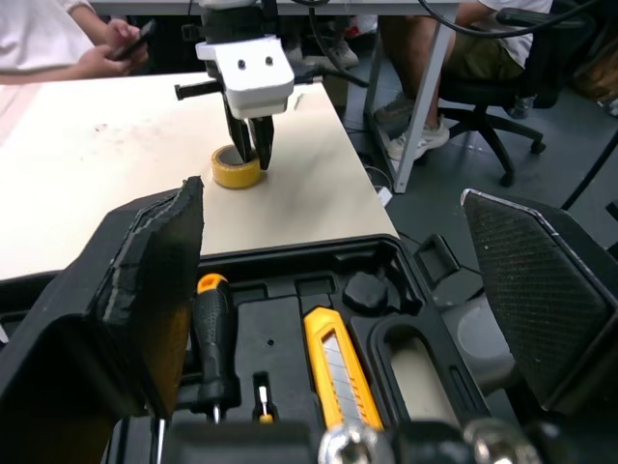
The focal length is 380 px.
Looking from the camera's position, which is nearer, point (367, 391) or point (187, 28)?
point (367, 391)

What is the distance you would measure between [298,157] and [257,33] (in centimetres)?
16.6

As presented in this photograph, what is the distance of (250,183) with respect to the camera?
381 mm

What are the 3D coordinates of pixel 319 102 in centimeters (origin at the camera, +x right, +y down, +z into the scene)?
(1.4, -18.3, 54.8)

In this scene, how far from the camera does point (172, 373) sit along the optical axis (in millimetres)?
72

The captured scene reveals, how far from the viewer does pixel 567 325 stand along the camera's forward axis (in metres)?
0.063

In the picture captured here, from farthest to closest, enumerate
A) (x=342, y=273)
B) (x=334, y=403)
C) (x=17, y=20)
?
(x=17, y=20) → (x=342, y=273) → (x=334, y=403)

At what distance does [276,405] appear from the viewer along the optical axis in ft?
0.672

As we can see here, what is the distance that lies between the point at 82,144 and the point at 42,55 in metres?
0.461

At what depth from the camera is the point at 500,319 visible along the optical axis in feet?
0.278

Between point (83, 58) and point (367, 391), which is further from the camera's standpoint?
point (83, 58)

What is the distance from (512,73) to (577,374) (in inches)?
56.79

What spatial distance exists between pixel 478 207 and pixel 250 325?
0.181 meters

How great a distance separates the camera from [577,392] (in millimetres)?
63

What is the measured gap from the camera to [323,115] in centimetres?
51.1

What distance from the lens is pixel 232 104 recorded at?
0.814ft

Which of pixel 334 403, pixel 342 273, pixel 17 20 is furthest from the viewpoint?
pixel 17 20

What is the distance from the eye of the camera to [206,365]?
0.220 metres

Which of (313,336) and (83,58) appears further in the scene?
(83,58)

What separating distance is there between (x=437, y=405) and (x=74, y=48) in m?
0.953

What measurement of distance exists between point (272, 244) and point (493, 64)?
1262 millimetres

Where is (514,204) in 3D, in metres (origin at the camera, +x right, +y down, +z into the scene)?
(0.043, -0.005, 0.079)

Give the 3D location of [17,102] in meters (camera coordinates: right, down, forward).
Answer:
(-0.468, -0.203, 0.603)
